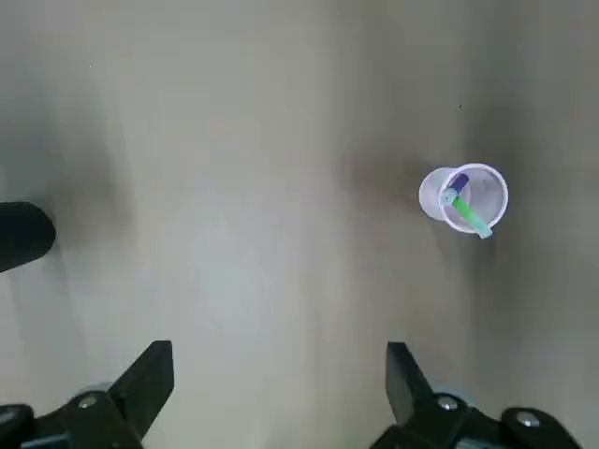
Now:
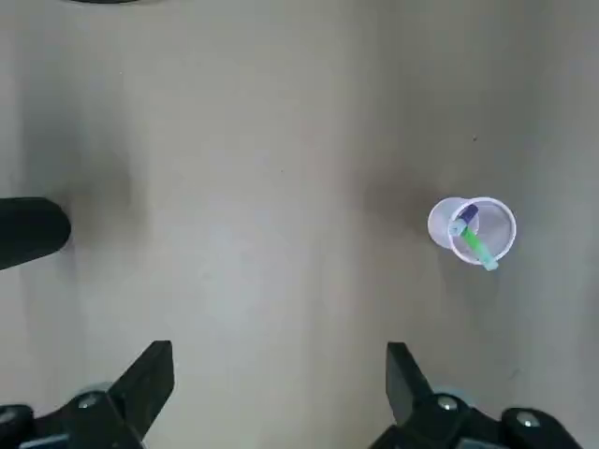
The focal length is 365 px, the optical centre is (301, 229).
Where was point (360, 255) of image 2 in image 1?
[353, 235]
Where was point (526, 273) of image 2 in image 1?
[522, 240]
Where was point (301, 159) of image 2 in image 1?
[284, 141]
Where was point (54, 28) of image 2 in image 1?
[16, 24]
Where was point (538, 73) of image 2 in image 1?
[521, 32]
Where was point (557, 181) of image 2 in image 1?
[547, 142]
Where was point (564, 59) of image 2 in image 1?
[547, 15]
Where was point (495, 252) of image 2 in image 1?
[488, 218]
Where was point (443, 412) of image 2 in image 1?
on the gripper
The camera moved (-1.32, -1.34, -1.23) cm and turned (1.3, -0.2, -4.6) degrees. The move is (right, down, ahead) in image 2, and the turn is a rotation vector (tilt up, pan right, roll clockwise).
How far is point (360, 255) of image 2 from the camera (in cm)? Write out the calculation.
Same point in image 1: (353, 235)
Lens distortion: small
Without the rotation = (353, 235) rotated by (-1.3, 0.2, 4.6) degrees = (353, 247)
Parallax in y = 247 - 255 = -8 px, too small to triangulate
Depth ≈ 58.6 cm
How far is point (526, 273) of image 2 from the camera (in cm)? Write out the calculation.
Same point in image 1: (522, 240)
Lens distortion: small
Without the rotation = (522, 240) rotated by (-1.3, 0.2, 4.6) degrees = (522, 266)
Parallax in y = 266 - 273 = -7 px, too small to triangulate
Depth ≈ 58.6 cm
